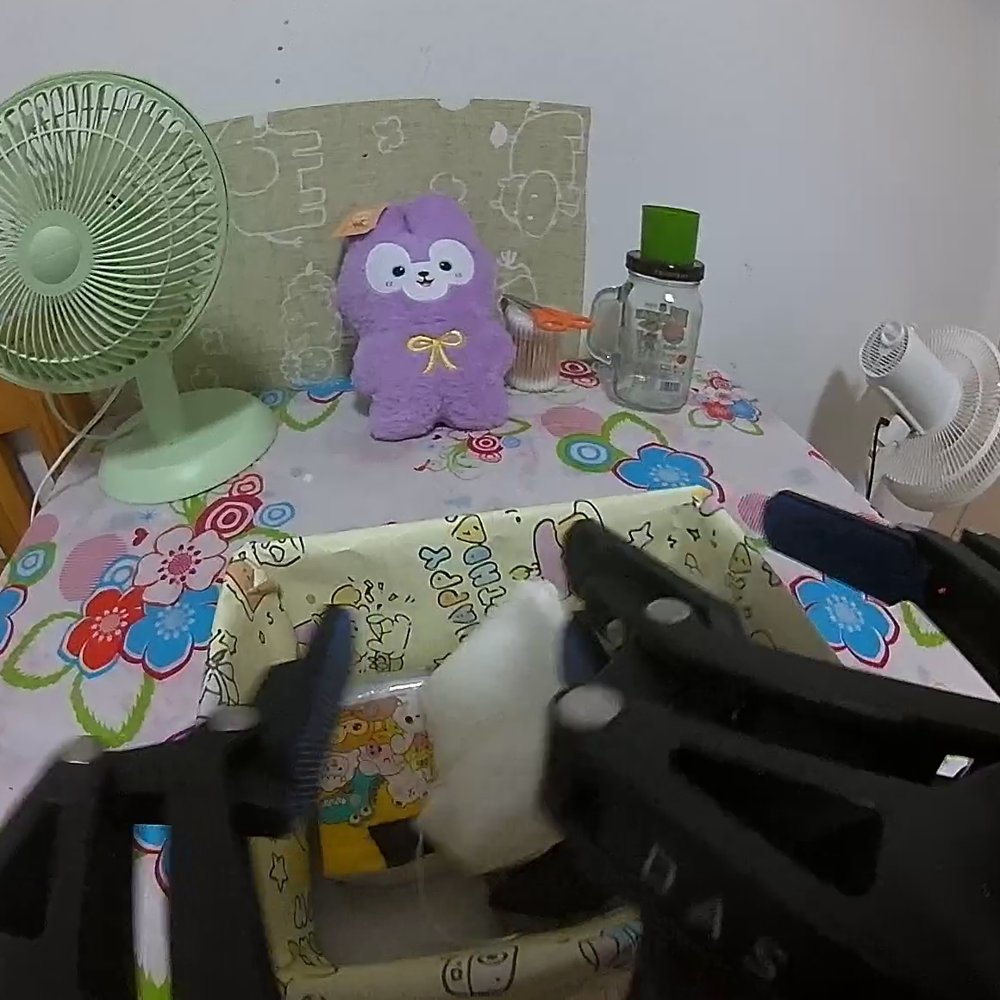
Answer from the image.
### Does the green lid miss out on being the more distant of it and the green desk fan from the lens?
no

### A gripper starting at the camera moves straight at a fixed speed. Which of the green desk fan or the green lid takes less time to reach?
the green desk fan

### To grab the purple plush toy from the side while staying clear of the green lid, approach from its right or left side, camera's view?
left

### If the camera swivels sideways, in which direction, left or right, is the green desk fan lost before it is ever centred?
right

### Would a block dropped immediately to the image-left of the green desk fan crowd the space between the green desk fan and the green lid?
no

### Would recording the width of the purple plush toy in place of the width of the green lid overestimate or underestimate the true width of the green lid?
overestimate

